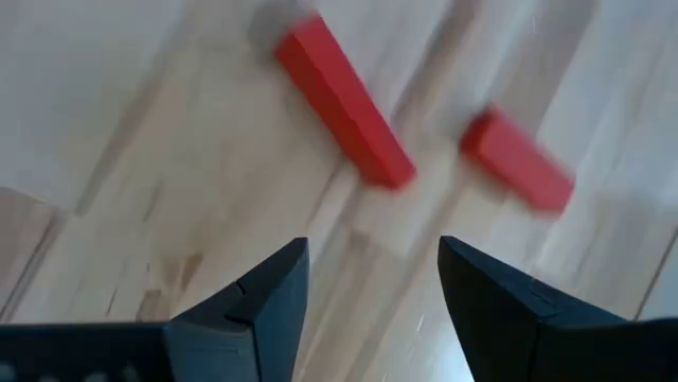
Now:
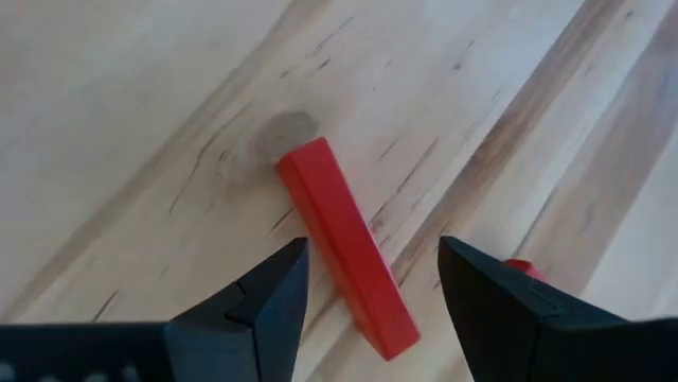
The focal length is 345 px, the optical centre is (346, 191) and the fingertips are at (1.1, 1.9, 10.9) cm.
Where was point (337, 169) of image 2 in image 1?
[333, 40]
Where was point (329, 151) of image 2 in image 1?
[324, 25]
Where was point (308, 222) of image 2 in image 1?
[311, 95]
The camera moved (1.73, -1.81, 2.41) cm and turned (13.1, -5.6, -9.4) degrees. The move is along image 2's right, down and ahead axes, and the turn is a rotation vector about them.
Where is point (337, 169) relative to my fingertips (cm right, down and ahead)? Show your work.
In image 1: (333, 40)
Lens distortion: small
With the camera's turn undone = (333, 40) rotated by (-13.1, 5.6, 9.4) degrees = (384, 129)
Parallax in x = 384 - 337 = 47 px
Pixels from centre = 384 - 346 = 38 px
Depth = (focal length · move right - pixels from centre · move ahead) / parallax = (345 · 1.73 - 38 · 2.41) / 47 = (596.85 - 91.58) / 47 = 505.27 / 47 = 10.8 cm
Right of the camera = (x - centre x) · depth / focal length = (337 - 346) · 10.8 / 345 = -0.3 cm
Down from the camera = (y - centre y) · depth / focal length = (169 - 191) · 10.8 / 345 = -0.7 cm
From the fingertips = (right, down, depth) - fingertips = (-0.3, -0.7, 10.8) - (1.1, 1.9, 10.9) = (-1.4, -2.6, -0.1) cm
Is that point where the fingertips would close? no
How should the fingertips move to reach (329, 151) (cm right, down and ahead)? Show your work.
In image 1: (324, 25)
Lens distortion: small
With the camera's turn undone = (324, 25) rotated by (-13.1, 5.6, 9.4) degrees = (377, 115)
Parallax in x = 377 - 329 = 48 px
Pixels from centre = 377 - 346 = 31 px
Depth = (focal length · move right - pixels from centre · move ahead) / parallax = (345 · 1.73 - 31 · 2.41) / 48 = (596.85 - 74.71) / 48 = 522.14 / 48 = 10.9 cm
Right of the camera = (x - centre x) · depth / focal length = (329 - 346) · 10.9 / 345 = -0.5 cm
Down from the camera = (y - centre y) · depth / focal length = (151 - 191) · 10.9 / 345 = -1.3 cm
From the fingertips = (right, down, depth) - fingertips = (-0.5, -1.3, 10.9) - (1.1, 1.9, 10.9) = (-1.6, -3.2, 0.0) cm
Is that point where the fingertips would close? no
